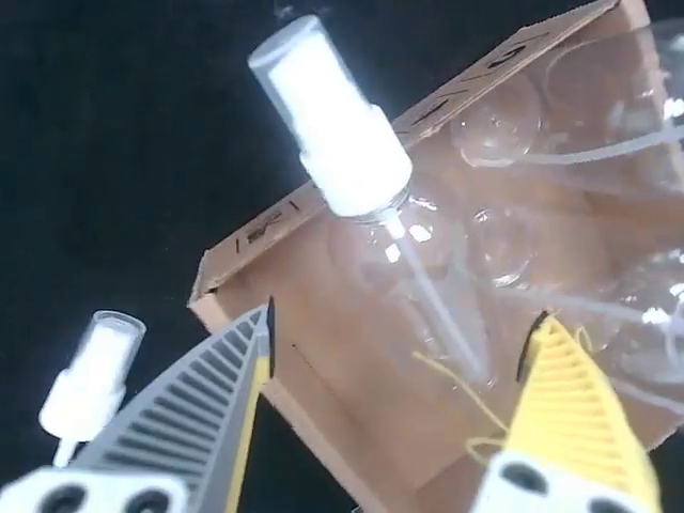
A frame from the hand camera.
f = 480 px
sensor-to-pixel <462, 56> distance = 18 centimeters
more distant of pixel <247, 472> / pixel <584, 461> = pixel <247, 472>
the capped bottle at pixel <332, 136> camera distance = 11 centimeters
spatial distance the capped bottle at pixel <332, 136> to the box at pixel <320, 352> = 11 centimeters
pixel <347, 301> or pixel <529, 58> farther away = pixel <347, 301>
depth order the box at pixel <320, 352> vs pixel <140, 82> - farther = the box at pixel <320, 352>
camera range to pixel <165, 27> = 16 centimeters
